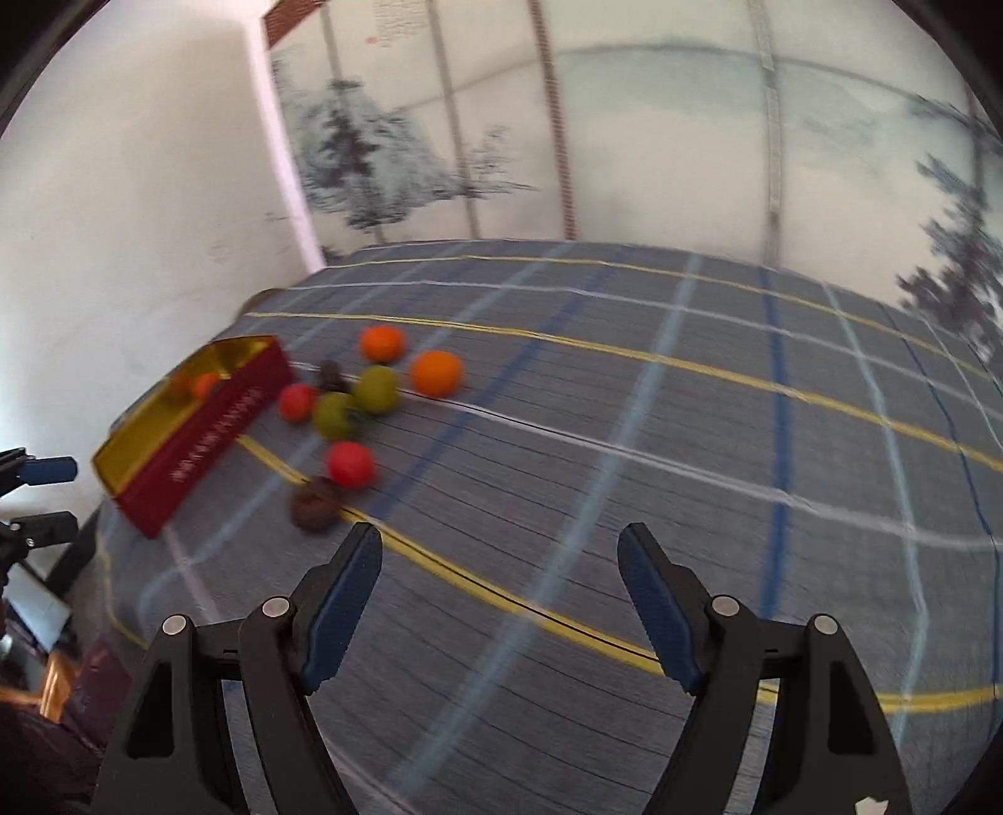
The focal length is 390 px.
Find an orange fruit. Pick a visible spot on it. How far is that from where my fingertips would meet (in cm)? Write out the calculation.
Where the fingertips would meet: at (501, 532), depth ≈ 12.9 cm
Orange fruit: at (437, 372), depth ≈ 27.5 cm
Forward = object depth − fingertip depth = 27.5 − 12.9 = 14.6 cm
Right of the fingertips ≈ -4.5 cm
Down from the fingertips ≈ -7.5 cm
Distance = √(forward² + right² + down²) = √(14.6² + (-4.5)² + (-7.5)²) = 17.0 cm
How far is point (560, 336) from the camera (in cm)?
33.4
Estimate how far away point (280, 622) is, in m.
0.064
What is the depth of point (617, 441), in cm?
22.9
